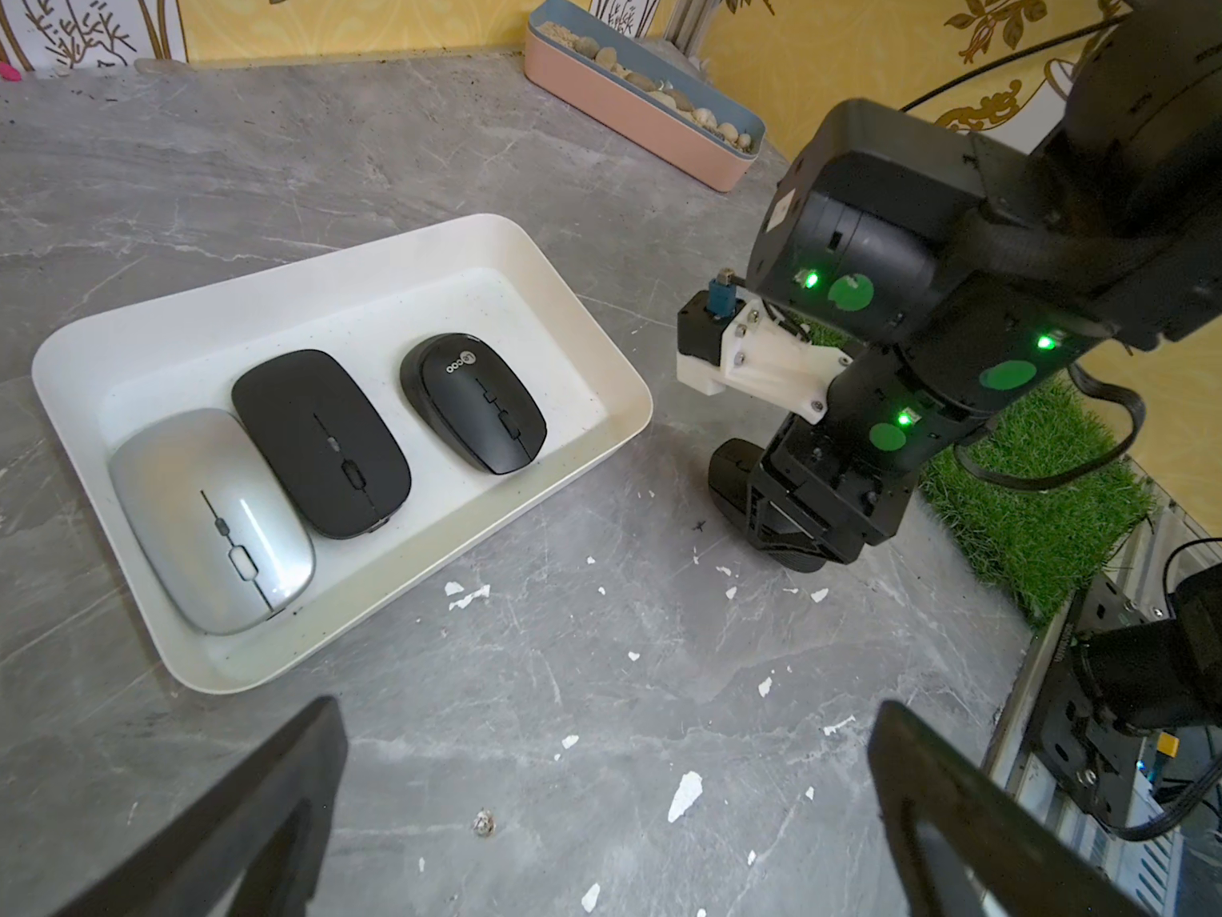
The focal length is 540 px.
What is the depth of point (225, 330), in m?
0.303
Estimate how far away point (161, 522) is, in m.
0.240
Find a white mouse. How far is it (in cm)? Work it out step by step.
Location: (213, 518)
Edges: (156, 423), (269, 616)
Size in pixels = √((269 - 156)² + (616 - 423)²) = 224 px
Real size ≈ 10.7 cm
Distance from the camera = focal length × real size / size in pixels = 540 × 10.7 / 224 = 25.8 cm
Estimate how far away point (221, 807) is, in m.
0.069
